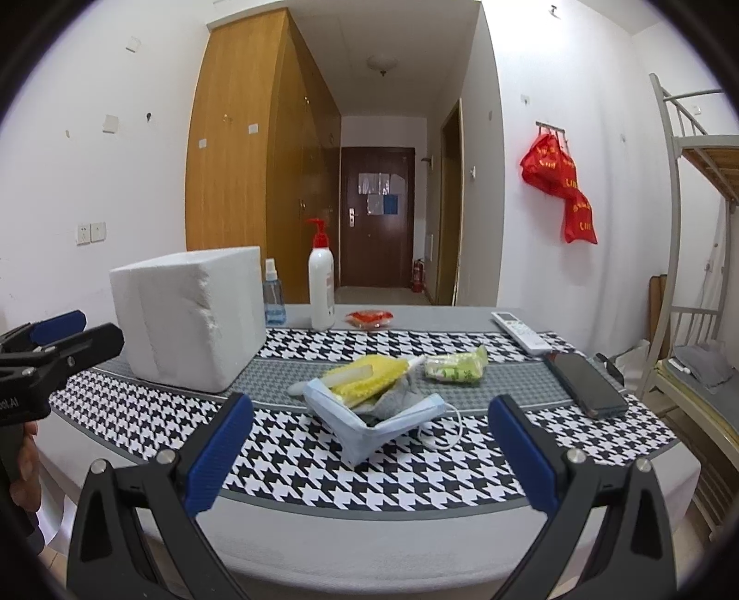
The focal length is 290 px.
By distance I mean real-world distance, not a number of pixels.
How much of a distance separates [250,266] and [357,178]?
147.98 inches

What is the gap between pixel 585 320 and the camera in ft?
4.602

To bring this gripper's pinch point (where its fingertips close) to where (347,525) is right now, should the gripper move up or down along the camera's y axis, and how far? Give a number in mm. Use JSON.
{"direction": "down", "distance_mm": 113}

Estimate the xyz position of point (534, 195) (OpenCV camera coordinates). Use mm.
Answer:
(862, -625, 1212)

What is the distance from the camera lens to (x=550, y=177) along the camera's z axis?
3.533 feet

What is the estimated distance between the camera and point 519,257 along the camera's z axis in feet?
4.345

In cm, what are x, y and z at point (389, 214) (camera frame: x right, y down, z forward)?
(27.4, -140.0, 379.7)

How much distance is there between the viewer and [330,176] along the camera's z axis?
3.112 metres

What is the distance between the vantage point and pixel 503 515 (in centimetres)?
15.6

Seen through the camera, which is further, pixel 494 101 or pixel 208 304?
pixel 494 101

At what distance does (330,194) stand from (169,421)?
130.15 inches

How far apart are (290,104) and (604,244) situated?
224.3 cm

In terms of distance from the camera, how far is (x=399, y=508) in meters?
0.174

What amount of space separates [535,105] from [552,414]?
164.7cm

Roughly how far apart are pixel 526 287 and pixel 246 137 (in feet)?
5.893

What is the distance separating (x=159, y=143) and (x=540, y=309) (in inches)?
93.30

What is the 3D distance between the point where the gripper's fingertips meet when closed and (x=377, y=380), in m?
0.141

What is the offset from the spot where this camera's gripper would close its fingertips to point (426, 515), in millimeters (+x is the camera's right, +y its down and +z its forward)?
(40, 111, 37)

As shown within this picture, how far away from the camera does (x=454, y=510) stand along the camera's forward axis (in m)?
0.168

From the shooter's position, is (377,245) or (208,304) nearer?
(208,304)

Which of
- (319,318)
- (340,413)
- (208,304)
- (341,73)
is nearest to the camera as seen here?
(340,413)

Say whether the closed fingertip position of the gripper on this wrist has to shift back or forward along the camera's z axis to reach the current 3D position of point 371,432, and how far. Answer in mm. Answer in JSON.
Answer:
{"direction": "forward", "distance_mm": 71}

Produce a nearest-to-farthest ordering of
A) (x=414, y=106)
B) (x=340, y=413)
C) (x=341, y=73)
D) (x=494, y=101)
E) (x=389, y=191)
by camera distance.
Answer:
(x=340, y=413)
(x=494, y=101)
(x=341, y=73)
(x=414, y=106)
(x=389, y=191)

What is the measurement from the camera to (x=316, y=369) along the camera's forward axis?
378 millimetres

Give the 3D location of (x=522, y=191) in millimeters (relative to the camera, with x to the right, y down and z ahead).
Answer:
(790, -637, 1214)

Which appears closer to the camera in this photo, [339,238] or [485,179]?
[485,179]

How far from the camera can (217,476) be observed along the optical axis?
7.0 centimetres
